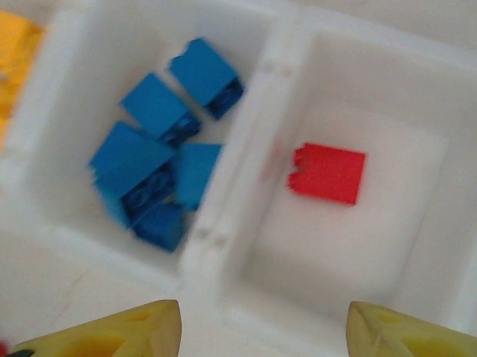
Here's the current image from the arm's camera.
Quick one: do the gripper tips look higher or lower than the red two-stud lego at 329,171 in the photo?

Lower

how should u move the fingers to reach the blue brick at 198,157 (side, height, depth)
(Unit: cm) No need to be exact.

left 4 / up 0 / forward 13

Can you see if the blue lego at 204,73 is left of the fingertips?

Yep

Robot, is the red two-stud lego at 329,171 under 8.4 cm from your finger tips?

Nope

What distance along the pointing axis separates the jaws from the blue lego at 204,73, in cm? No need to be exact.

16

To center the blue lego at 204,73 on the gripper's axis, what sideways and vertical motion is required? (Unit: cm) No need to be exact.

left 4 / up 5

